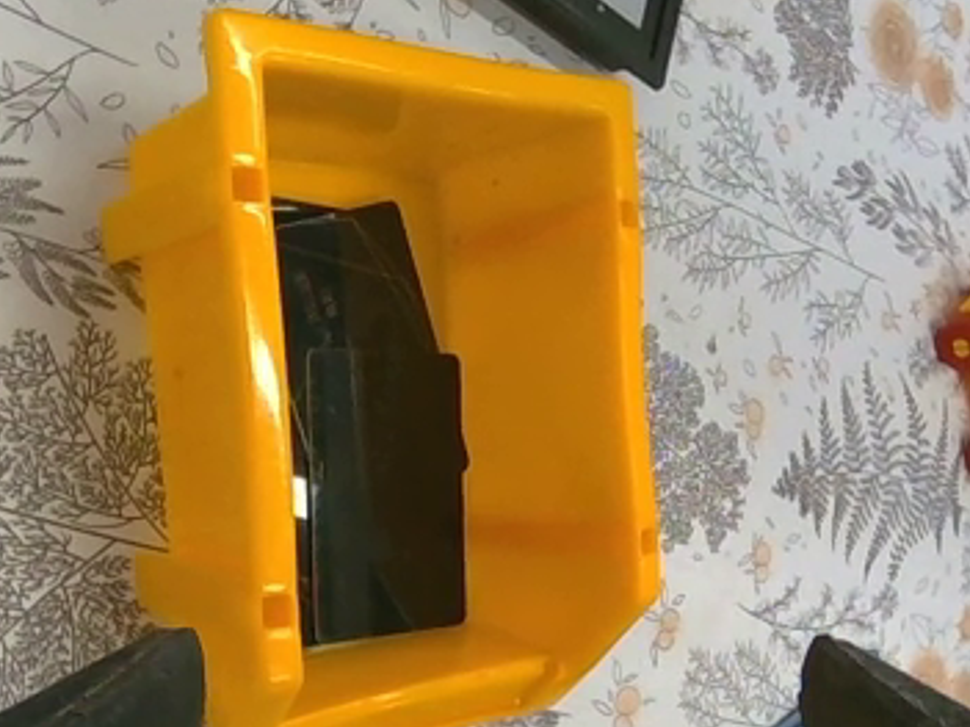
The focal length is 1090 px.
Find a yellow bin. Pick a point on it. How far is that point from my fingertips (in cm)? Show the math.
Where the fingertips would meet: at (499, 658), depth ~ 14.9 cm
Yellow bin: at (507, 164), depth ~ 31.3 cm
Ahead = object depth - fingertip depth = 31.3 - 14.9 = 16.4 cm
Right of the fingertips ~ 0.0 cm
Down from the fingertips ~ -12.3 cm
Total distance = sqrt(ahead**2 + right**2 + down**2) = sqrt(16.4**2 + 0.0**2 + (-12.3)**2) = 20.5 cm
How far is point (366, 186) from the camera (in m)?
0.323
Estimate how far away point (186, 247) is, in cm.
24.1
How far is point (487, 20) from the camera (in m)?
0.353
